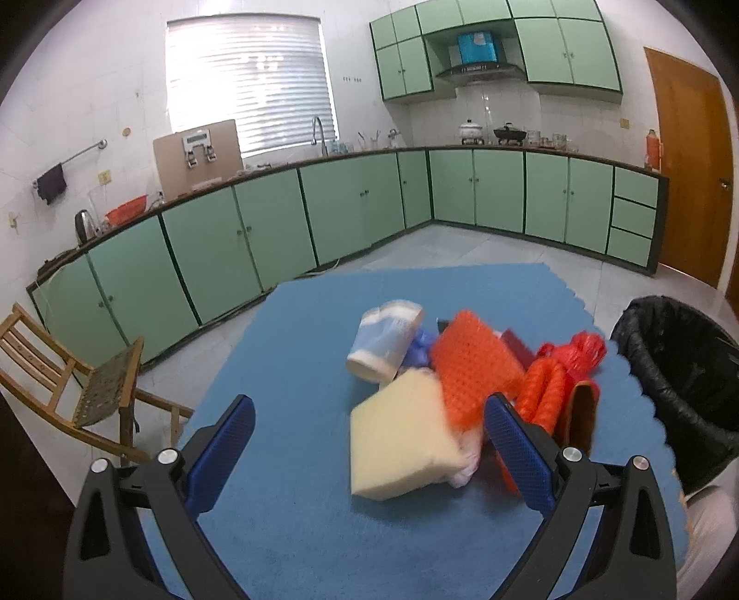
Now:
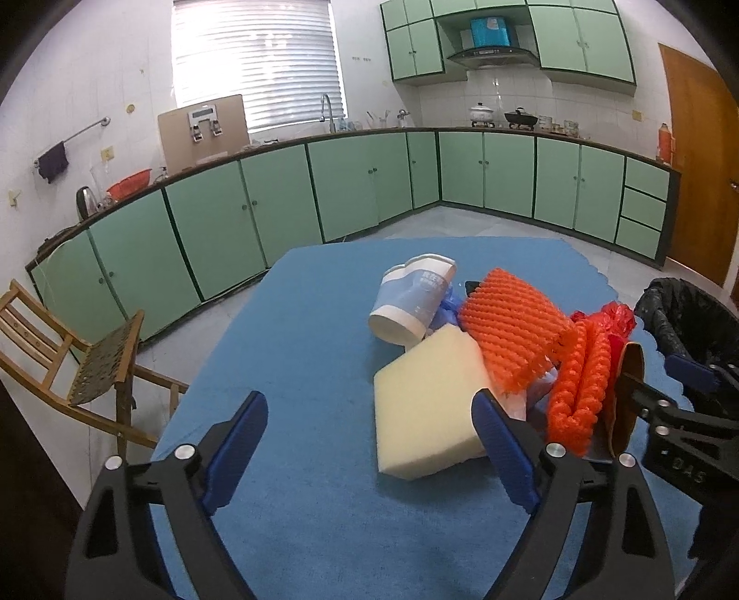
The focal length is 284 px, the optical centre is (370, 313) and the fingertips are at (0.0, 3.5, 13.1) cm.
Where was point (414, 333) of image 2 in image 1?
[385, 374]
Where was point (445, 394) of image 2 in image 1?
[409, 429]
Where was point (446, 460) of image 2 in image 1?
[409, 485]
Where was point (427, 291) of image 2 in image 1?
[396, 336]
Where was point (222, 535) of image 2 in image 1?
[209, 538]
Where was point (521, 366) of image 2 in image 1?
[470, 409]
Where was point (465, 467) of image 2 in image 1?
[430, 490]
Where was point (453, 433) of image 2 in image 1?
[415, 461]
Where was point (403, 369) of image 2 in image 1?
[376, 405]
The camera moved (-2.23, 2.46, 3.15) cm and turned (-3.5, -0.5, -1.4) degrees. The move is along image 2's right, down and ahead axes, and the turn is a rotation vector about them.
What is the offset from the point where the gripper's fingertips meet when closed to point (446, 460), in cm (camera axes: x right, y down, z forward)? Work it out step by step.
In image 1: (409, 485)
Lens distortion: too large to triangulate
Depth ≈ 14.9 cm
Right of the camera ≈ 4.6 cm
Down from the camera ≈ 8.8 cm
From the fingertips = (right, down, depth) - fingertips = (4.6, 8.8, 14.9) - (0.0, 3.5, 13.1) = (4.6, 5.3, 1.8) cm
Between the fingers? no
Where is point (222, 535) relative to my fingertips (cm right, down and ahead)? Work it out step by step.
In image 1: (209, 538)
Lens distortion: too large to triangulate
Depth ≈ 13.8 cm
Right of the camera ≈ -10.8 cm
Down from the camera ≈ 16.2 cm
From the fingertips = (right, down, depth) - fingertips = (-10.8, 16.2, 13.8) - (0.0, 3.5, 13.1) = (-10.8, 12.7, 0.7) cm
Between the fingers? no
